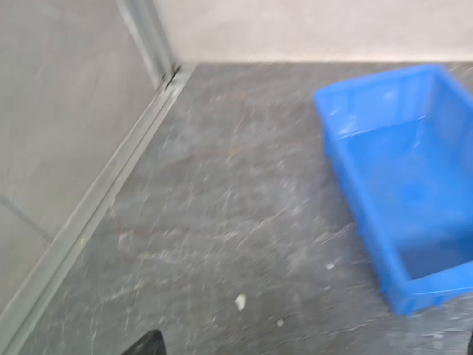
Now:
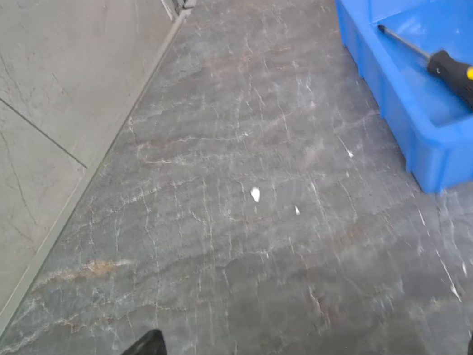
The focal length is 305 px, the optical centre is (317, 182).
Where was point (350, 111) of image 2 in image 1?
[330, 221]
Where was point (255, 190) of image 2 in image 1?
[239, 296]
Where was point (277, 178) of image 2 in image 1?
[261, 285]
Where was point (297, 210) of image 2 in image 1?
[280, 322]
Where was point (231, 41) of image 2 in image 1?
[219, 129]
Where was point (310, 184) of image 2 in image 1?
[292, 295]
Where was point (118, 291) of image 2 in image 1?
out of view
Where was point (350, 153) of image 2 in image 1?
[329, 265]
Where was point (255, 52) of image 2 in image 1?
[243, 146]
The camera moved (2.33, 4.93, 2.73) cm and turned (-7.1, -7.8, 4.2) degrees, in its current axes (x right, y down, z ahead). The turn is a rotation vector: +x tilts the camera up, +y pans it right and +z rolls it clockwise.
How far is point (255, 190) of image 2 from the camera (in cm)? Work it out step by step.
In image 1: (239, 296)
Lens distortion: small, but non-square pixels can throw off triangulation
Estimated depth ≈ 21.9 cm
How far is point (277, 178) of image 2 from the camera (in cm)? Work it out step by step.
In image 1: (261, 285)
Lens distortion: small, but non-square pixels can throw off triangulation
Estimated depth ≈ 22.1 cm
